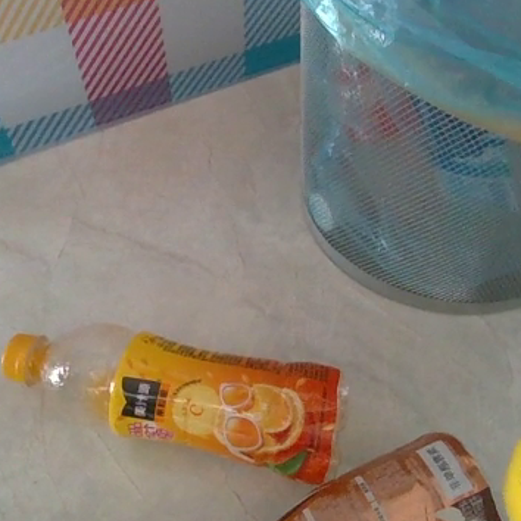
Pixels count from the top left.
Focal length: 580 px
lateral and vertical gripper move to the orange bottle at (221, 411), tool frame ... right by 0.2 in; down by 5.5 in
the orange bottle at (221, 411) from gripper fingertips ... 8.7 in
